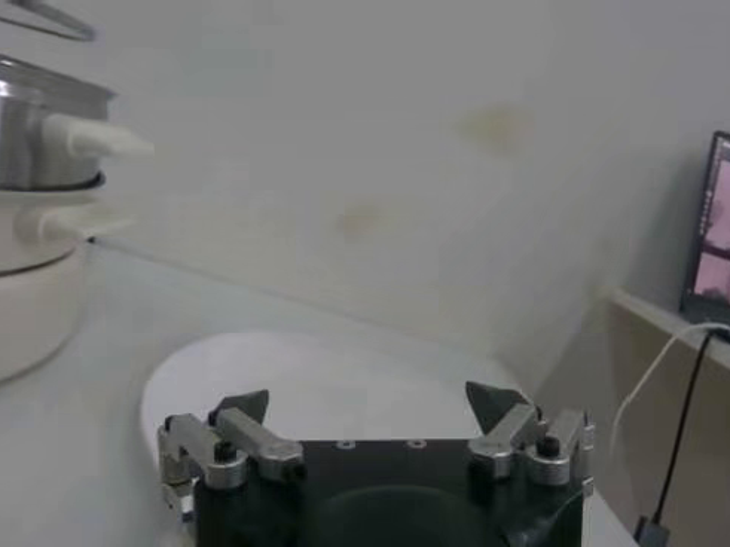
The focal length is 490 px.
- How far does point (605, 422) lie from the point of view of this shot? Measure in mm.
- 802mm
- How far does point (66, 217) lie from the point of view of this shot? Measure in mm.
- 321mm
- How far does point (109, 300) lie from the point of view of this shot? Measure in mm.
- 533mm
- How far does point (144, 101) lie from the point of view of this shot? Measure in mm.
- 653mm
